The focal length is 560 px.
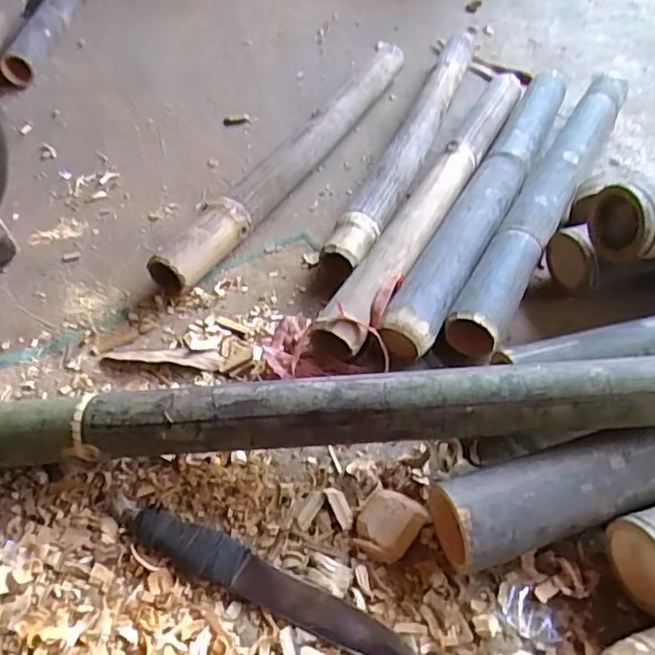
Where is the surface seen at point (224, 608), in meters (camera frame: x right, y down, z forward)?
(-0.085, 0.231, 0.462)

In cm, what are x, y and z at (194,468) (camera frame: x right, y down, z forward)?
(-12.6, 13.4, 53.4)

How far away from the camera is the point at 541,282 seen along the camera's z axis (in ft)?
2.348

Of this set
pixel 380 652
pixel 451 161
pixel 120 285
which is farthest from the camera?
pixel 451 161

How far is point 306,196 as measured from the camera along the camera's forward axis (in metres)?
0.818

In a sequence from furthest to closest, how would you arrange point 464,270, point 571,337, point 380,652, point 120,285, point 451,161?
point 451,161
point 120,285
point 464,270
point 571,337
point 380,652

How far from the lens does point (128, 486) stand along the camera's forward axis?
0.529 metres

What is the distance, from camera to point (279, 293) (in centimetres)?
69.3

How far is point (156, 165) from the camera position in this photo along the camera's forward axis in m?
0.875

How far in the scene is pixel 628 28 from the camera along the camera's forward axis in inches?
46.88

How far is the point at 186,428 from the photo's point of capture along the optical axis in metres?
0.488

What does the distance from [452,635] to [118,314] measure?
0.494m

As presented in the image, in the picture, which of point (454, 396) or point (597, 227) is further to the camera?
point (597, 227)

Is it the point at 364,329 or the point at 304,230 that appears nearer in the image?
the point at 364,329

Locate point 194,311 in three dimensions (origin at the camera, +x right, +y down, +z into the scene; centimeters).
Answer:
(-15.8, -1.9, 67.1)

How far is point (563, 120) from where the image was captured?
953mm

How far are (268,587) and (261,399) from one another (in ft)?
0.507

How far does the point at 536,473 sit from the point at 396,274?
0.263 metres

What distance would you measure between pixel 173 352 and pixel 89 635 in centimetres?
28.1

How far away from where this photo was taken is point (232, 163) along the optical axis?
0.862 meters

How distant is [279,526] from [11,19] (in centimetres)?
113.7

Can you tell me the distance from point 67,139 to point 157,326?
468 mm
